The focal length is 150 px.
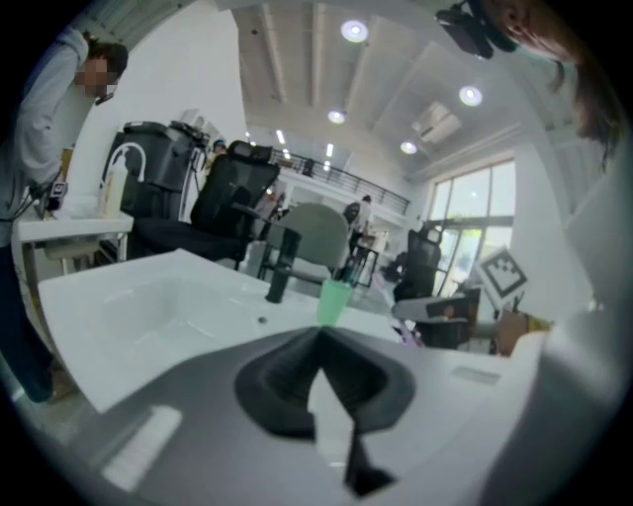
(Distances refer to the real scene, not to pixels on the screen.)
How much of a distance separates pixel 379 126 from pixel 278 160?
4.192 metres

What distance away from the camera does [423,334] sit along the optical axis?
0.178 metres

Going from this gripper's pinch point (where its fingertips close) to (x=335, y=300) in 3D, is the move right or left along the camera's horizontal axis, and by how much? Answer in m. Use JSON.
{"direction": "right", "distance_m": 0.029}

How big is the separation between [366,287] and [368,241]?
2.822ft

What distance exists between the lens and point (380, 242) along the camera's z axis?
2.525 m

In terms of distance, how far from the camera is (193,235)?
25.91 inches

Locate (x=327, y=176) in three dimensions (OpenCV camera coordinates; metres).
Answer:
(0.391, -3.049, 5.523)

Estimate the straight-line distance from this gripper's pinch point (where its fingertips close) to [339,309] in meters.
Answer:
0.219

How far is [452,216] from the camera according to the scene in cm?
388.4

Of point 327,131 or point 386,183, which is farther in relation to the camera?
point 386,183

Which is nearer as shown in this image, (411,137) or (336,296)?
(336,296)

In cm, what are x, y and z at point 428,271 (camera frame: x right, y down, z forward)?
(99.2, 16.4, 115.5)

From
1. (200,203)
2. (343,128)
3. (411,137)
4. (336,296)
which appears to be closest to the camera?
(336,296)

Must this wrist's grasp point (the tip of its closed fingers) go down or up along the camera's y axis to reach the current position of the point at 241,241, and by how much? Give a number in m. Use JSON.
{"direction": "up", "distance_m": 0.109}

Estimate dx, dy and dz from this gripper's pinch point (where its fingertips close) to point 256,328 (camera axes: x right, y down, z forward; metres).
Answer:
(-0.120, 0.085, 0.134)

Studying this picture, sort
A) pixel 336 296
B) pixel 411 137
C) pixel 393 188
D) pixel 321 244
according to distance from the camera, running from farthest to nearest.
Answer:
pixel 393 188, pixel 411 137, pixel 321 244, pixel 336 296

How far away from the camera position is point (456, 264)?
3.375 m

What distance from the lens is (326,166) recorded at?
538.7cm

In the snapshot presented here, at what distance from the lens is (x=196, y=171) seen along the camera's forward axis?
0.879 metres

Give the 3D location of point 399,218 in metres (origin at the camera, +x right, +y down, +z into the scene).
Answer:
(3.383, -1.432, 5.706)

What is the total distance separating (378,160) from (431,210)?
2924 mm

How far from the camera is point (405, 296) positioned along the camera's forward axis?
108.4cm

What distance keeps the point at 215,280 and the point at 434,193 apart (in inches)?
276.06

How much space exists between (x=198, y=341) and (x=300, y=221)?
22.56 inches

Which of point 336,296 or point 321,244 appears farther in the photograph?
point 321,244

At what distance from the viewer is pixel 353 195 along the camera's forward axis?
5.479 metres

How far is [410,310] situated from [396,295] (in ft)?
3.659
